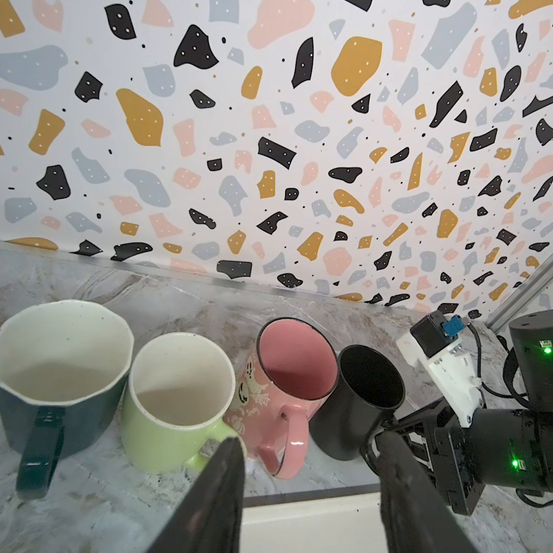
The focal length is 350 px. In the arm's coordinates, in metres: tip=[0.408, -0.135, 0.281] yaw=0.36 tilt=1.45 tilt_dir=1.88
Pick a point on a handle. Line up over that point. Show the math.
Handle: pixel (44, 445)
Spot straight below the gripper: below the image
Error right in the image: about -0.099 m
Error up in the image: about 0.068 m
Image right, in the arm's axes = (cos(yaw), sin(yaw)) = (cos(0.36), sin(0.36)) = (0.936, 0.352)
Image up, in the arm's axes = (-sin(yaw), cos(yaw)) = (-0.352, 0.936)
Move = error right * image right + error up * image up = -0.099 * (0.936, 0.352) + 0.068 * (-0.352, 0.936) = (-0.117, 0.029) m
New position = tip + move = (0.408, -0.135) + (-0.117, 0.029) = (0.291, -0.106) m
Length of the move = sqrt((-0.117)^2 + 0.029^2) = 0.121 m
Already lined up (within 0.02 m)? 0.121 >= 0.02, so no
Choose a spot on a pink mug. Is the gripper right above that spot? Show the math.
Pink mug: pixel (273, 423)
Spot straight below the gripper: below the image
Error right in the image: about 0.054 m
Error up in the image: about 0.135 m
Image right, in the arm's axes = (cos(yaw), sin(yaw)) = (cos(0.36), sin(0.36)) = (0.936, 0.352)
Image up, in the arm's axes = (-sin(yaw), cos(yaw)) = (-0.352, 0.936)
Move = error right * image right + error up * image up = 0.054 * (0.936, 0.352) + 0.135 * (-0.352, 0.936) = (0.003, 0.145) m
New position = tip + move = (0.408, -0.135) + (0.003, 0.145) = (0.411, 0.010) m
Length of the move = sqrt(0.003^2 + 0.145^2) = 0.145 m
Lined up (within 0.02 m)? 0.145 >= 0.02, so no
